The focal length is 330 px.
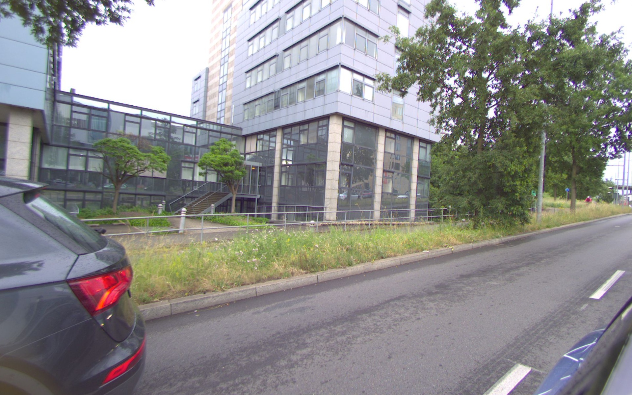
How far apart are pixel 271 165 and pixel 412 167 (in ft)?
43.2

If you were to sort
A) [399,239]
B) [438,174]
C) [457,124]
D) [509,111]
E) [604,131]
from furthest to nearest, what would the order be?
[604,131]
[457,124]
[438,174]
[509,111]
[399,239]

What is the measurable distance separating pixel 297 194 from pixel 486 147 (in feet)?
53.9

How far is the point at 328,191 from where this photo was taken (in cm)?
2413

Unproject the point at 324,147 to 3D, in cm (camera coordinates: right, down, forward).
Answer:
(99, -343, 2505)

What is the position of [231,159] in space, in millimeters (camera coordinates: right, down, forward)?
(-6275, -2588, 25523)

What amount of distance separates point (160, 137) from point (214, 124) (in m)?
6.68

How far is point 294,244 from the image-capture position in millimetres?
6878

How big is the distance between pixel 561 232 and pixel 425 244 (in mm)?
9514

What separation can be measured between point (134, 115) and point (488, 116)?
27.8m

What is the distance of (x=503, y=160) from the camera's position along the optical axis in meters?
11.5

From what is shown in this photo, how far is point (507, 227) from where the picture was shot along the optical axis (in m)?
11.9

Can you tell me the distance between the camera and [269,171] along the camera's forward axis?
3751 cm

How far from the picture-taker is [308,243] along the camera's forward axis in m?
7.52

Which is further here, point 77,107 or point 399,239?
point 77,107

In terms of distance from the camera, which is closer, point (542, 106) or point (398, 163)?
point (542, 106)

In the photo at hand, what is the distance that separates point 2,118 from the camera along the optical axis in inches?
637

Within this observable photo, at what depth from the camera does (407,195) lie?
2990cm

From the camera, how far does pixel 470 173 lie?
12.3m

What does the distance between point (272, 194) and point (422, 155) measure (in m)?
14.8

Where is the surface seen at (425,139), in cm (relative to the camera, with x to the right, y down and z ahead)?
(1086, -499, 3121)

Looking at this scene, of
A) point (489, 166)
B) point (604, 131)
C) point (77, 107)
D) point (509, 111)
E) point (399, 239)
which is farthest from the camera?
point (77, 107)
